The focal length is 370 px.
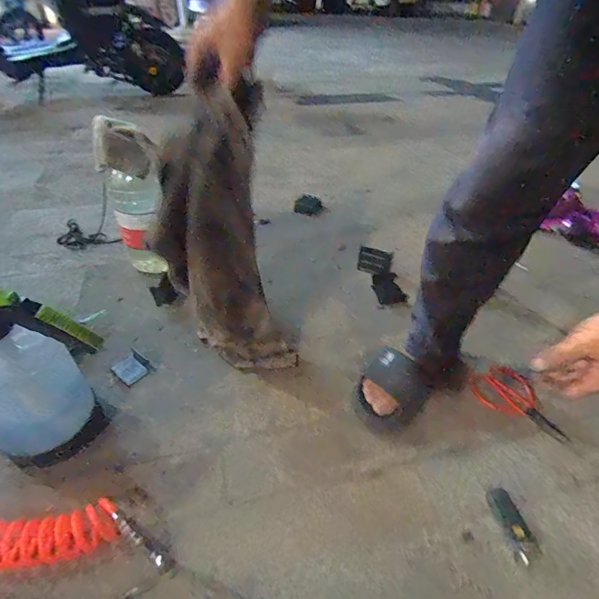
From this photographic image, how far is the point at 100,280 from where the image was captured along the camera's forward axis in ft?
3.140

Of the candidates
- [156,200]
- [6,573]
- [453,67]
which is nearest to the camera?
[6,573]

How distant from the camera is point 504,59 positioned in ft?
5.876

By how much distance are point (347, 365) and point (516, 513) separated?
0.351 m

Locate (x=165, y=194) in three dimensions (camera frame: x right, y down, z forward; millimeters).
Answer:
(-326, -255, 907)

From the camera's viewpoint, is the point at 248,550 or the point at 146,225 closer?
the point at 248,550

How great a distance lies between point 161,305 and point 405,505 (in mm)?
640

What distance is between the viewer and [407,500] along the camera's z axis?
21.99 inches

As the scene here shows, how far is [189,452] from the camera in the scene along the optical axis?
0.609 m

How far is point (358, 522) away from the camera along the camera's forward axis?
1.751 ft

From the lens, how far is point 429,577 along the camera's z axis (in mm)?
486

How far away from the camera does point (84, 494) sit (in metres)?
0.547

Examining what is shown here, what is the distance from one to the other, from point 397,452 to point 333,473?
0.372 feet

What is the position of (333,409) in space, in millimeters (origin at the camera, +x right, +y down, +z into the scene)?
(62, 199, 678)

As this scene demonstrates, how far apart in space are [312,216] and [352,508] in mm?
976

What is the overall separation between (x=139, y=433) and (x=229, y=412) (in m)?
0.152

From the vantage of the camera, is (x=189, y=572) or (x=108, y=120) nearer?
(x=189, y=572)

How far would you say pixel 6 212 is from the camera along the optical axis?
1.101 m

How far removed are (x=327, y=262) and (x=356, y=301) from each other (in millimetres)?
198

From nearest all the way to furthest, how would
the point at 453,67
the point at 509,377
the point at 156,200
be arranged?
the point at 509,377 < the point at 156,200 < the point at 453,67

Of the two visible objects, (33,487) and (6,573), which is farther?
(33,487)

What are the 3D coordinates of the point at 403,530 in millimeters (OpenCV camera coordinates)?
(146, 325, 527)

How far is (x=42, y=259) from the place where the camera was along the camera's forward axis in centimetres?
100.5
